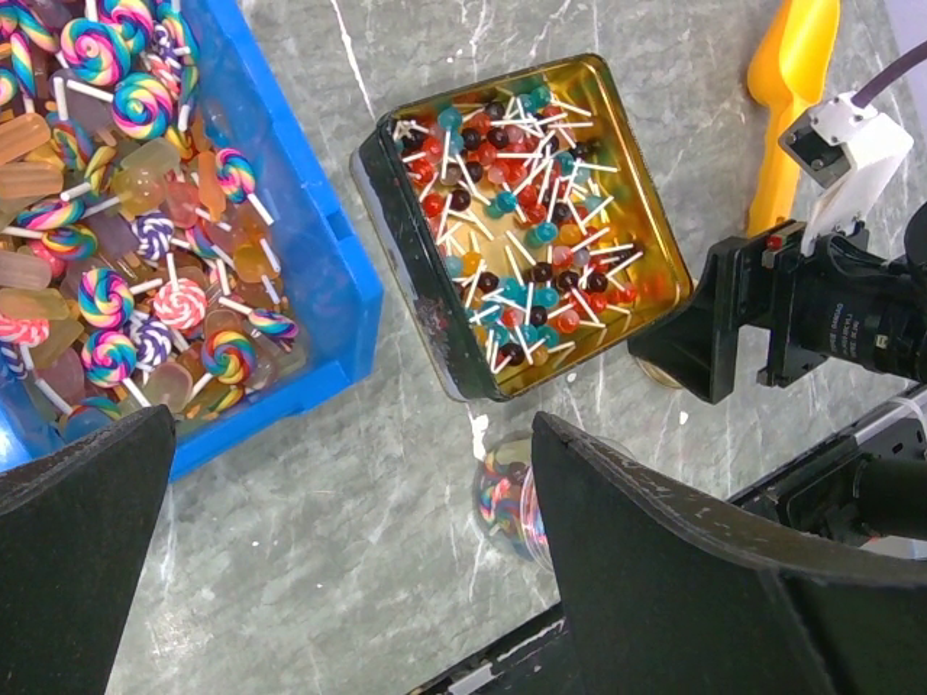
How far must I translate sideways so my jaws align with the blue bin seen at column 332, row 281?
Left 1.3 cm.
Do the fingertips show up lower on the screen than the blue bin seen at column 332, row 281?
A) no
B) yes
B) yes
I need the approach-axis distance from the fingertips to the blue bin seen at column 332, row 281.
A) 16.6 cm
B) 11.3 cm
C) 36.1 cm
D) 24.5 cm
B) 11.3 cm
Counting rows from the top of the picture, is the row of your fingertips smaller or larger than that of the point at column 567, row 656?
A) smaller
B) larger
A) smaller
